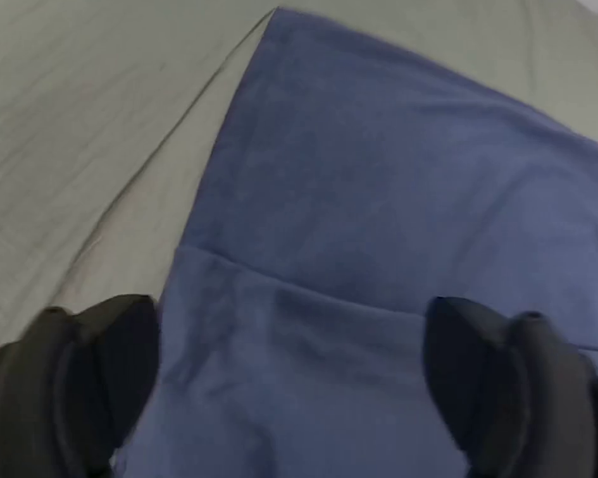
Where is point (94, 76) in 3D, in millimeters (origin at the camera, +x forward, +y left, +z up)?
(206, 145, 105)

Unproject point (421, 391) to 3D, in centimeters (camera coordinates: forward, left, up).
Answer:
(18.8, -6.7, -8.9)

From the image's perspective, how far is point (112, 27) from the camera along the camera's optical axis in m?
0.223

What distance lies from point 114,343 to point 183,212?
0.384ft

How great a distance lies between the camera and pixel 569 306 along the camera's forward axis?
9.12 inches

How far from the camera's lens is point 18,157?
0.174 metres

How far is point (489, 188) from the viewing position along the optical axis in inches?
9.87

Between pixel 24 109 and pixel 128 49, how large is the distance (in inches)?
3.54

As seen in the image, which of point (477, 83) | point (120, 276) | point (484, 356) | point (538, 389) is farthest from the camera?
point (477, 83)

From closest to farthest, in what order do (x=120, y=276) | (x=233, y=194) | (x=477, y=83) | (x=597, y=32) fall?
(x=120, y=276)
(x=233, y=194)
(x=477, y=83)
(x=597, y=32)

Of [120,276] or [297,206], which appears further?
[297,206]

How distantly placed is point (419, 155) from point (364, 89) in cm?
6.8

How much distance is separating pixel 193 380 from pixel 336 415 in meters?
0.072

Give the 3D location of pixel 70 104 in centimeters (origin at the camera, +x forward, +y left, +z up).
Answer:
(19.4, 15.2, 8.0)

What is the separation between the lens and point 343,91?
252 millimetres

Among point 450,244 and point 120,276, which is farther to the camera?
point 450,244

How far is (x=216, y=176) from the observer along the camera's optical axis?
20.4 cm

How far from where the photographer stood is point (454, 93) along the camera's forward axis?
0.928ft

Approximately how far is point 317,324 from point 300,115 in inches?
5.39

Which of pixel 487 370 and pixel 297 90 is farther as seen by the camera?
pixel 297 90

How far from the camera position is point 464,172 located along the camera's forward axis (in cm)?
25.0

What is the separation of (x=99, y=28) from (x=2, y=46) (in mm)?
87

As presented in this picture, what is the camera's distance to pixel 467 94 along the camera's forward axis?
288mm
